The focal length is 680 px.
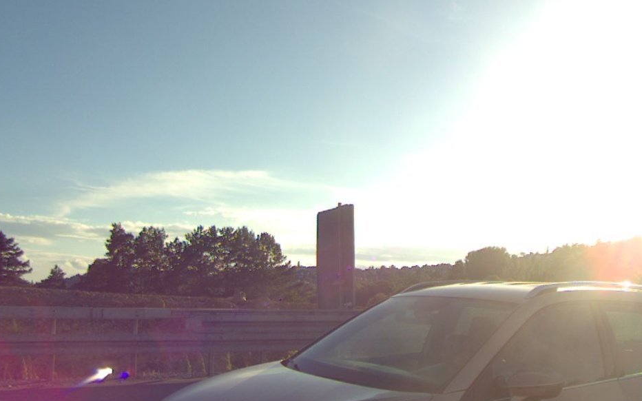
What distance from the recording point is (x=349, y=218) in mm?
13578

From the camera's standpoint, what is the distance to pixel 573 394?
338cm

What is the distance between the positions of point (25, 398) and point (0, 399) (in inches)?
11.9

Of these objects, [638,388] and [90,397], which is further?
[90,397]

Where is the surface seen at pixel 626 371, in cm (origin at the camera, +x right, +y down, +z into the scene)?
(156, 84, 345)

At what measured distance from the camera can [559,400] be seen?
11.1ft

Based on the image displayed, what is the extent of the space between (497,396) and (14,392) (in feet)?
23.9

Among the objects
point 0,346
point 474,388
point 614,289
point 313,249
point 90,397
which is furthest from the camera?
point 313,249

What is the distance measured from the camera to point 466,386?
3.33m

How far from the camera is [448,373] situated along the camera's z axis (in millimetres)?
3592

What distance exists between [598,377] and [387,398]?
1.07m

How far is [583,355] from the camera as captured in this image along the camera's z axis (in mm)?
3520

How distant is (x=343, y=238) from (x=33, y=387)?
6.61 meters

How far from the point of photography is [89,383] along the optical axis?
9.36m

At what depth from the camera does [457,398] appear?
321 centimetres

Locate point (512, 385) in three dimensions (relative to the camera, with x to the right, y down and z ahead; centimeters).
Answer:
(95, 89, 335)

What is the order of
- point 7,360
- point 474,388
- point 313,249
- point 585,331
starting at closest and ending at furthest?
point 474,388
point 585,331
point 313,249
point 7,360

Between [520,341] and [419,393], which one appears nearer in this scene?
[419,393]

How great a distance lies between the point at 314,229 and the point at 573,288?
410 inches

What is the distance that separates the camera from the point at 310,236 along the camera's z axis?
1423 cm

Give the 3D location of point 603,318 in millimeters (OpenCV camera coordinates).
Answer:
(1526, 615, 3677)

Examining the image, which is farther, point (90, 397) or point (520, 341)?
point (90, 397)

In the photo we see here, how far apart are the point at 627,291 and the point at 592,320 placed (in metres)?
0.42
